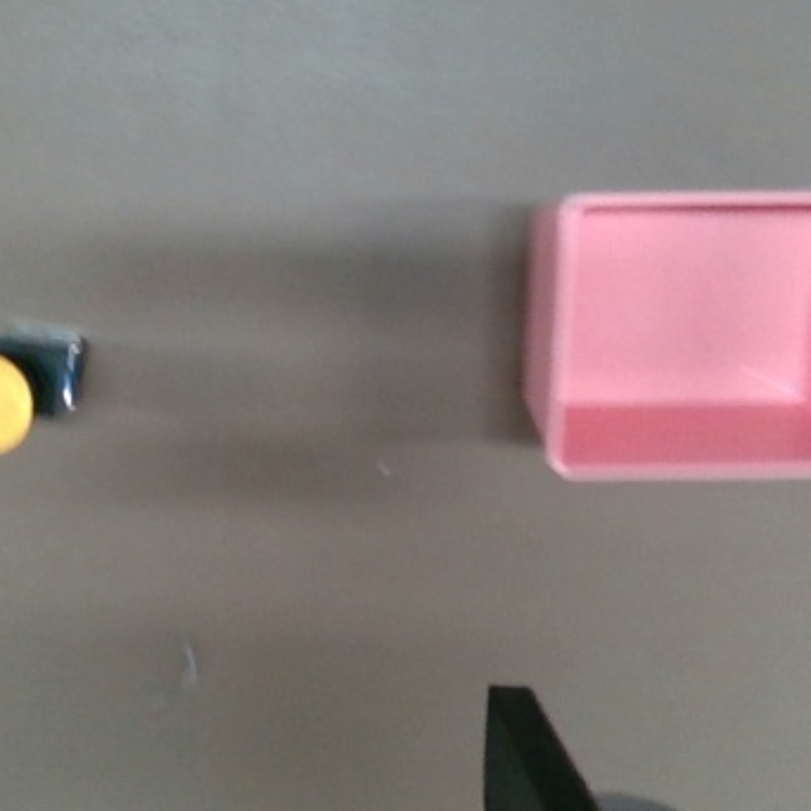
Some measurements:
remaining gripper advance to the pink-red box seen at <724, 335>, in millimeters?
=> 258 millimeters
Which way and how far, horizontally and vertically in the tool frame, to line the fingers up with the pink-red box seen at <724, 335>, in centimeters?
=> Right 21.3 centimeters, up 4.8 centimeters
